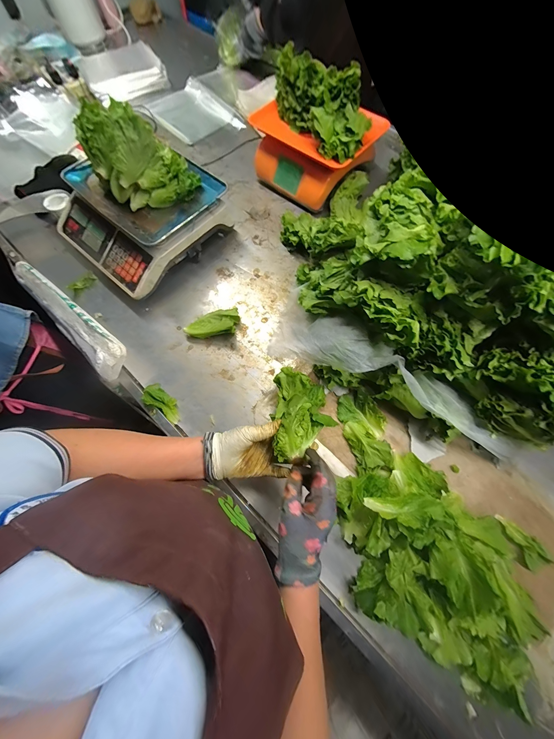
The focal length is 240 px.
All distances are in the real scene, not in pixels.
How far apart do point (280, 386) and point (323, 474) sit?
0.611 feet

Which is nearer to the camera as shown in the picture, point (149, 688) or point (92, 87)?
point (149, 688)

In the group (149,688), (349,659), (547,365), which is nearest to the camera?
(149,688)

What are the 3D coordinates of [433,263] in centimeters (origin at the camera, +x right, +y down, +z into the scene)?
(22.8, -15.5, 35.5)

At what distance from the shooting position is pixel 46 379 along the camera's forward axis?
2.011 feet

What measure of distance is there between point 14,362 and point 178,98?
0.957 meters

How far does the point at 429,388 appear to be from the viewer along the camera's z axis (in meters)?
0.425

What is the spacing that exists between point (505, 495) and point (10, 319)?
1.015 m

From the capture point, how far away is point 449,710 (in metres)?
0.349

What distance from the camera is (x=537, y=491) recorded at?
1.447 feet

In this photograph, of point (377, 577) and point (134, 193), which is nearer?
point (377, 577)

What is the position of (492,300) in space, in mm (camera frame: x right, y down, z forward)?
(287, -91, 323)

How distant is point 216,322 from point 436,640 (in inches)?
25.54

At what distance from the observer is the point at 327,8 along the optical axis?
2.334ft

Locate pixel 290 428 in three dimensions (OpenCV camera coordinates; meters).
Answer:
(0.019, 0.085, 0.349)

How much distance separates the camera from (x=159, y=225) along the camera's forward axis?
53.7cm

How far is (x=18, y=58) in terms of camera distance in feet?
2.510

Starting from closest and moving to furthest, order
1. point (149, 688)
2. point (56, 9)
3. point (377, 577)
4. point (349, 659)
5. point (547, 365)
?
point (149, 688), point (547, 365), point (377, 577), point (349, 659), point (56, 9)

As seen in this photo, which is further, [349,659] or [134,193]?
[349,659]

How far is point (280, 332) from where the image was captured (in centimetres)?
55.0

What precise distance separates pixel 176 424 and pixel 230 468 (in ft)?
0.612

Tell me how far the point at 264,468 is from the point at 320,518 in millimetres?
120

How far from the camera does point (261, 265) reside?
611 millimetres
